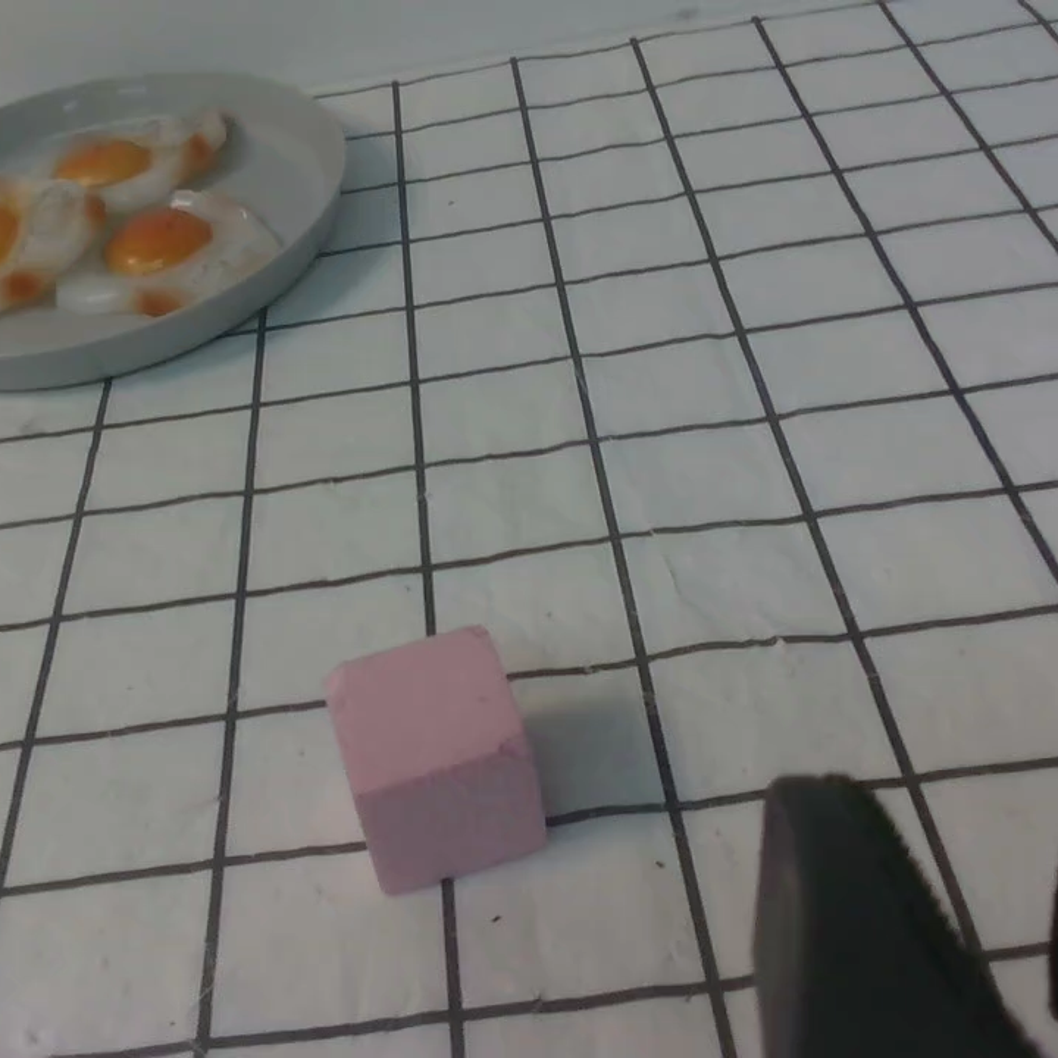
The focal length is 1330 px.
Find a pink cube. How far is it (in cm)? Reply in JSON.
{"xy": [434, 757], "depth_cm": 24.9}
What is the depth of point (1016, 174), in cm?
42.4
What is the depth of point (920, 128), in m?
0.45
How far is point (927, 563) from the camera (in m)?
0.31
